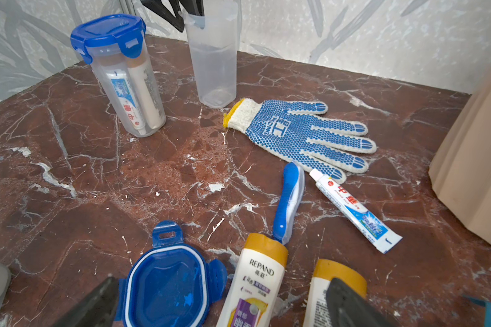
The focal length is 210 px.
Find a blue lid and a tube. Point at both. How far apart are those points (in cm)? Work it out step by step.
Blue lid: at (120, 29), depth ≈ 24.8 cm
Tube: at (372, 227), depth ≈ 22.0 cm
Gap across the image ≈ 35.4 cm
Depth gap = 24.8 − 22.0 = 2.8 cm
Straight-line distance = √(gap across the image² + depth gap²) = √(35.4² + 2.8²) = 35.5 cm
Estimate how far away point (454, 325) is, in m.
0.173
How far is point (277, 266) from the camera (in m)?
0.190
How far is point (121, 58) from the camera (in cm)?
26.0
